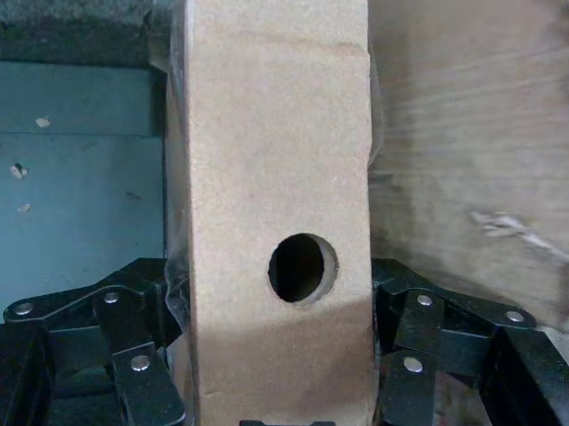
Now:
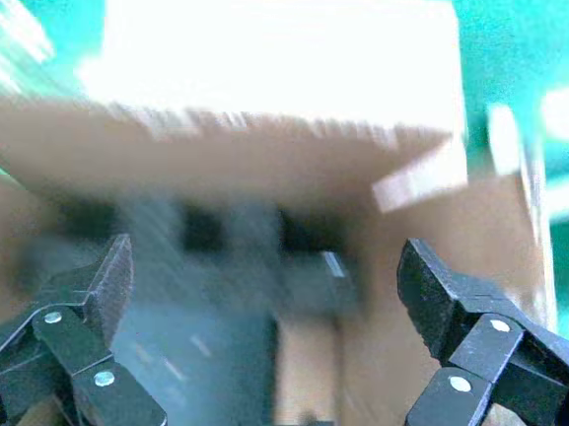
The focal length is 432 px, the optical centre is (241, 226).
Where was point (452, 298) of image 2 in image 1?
on the gripper
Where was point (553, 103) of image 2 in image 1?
out of view
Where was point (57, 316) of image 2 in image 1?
on the gripper
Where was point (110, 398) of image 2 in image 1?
on the gripper
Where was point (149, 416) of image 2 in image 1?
on the gripper
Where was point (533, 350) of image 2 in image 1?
on the gripper
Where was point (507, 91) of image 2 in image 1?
out of view
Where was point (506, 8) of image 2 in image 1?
out of view
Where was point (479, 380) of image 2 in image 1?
on the gripper
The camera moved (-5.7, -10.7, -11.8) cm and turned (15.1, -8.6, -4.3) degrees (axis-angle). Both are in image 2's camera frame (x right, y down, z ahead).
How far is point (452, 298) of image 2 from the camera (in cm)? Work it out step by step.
Same point in image 1: it moves with the camera, so can't triangulate
Depth by eye ≈ 11.4 cm
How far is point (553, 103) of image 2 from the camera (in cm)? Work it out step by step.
Same point in image 1: out of view, so can't triangulate
Depth by eye ≈ 46.0 cm
